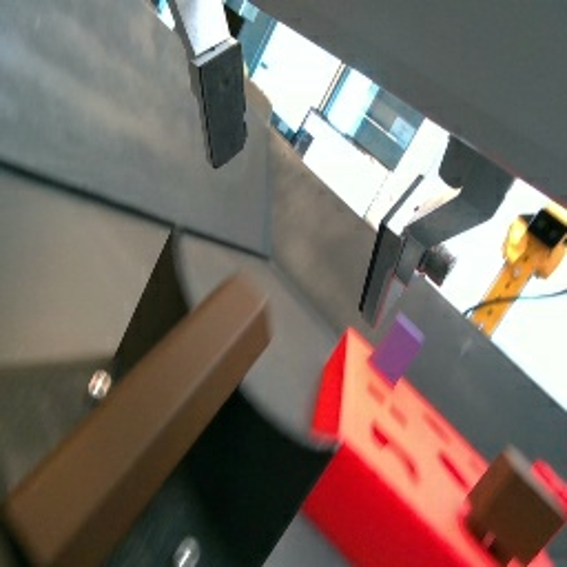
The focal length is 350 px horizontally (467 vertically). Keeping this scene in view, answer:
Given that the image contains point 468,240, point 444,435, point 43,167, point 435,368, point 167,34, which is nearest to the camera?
point 43,167

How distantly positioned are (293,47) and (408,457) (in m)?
3.920

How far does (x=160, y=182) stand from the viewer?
0.408 meters

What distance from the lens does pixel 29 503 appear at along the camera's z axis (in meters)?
0.096

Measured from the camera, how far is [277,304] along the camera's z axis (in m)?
0.490

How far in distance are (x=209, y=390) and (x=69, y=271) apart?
0.531ft

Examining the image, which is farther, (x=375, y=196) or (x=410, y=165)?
(x=410, y=165)

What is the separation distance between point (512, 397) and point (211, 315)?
0.501 meters

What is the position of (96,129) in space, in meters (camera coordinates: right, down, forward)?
(-0.178, -0.114, 0.338)

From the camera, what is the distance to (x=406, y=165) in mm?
2477

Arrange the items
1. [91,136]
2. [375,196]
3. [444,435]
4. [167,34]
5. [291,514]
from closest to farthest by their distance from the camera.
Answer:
1. [291,514]
2. [91,136]
3. [444,435]
4. [167,34]
5. [375,196]

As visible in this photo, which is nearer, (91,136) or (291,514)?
(291,514)

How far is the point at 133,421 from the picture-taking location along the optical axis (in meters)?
0.114

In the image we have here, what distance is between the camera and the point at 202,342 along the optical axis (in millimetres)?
135

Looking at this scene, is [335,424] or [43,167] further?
[43,167]

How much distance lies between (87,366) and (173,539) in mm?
82

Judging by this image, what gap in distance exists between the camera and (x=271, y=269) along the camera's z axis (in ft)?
1.979

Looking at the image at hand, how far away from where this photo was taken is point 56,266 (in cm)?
23.2

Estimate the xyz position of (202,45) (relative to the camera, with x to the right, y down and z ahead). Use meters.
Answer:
(-0.030, -0.071, 0.136)

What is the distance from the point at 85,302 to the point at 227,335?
137 mm

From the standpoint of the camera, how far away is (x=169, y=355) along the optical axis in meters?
0.129

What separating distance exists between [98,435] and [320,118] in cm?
256.3

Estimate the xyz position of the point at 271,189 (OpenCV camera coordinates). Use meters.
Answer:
(-0.011, -0.135, 0.664)
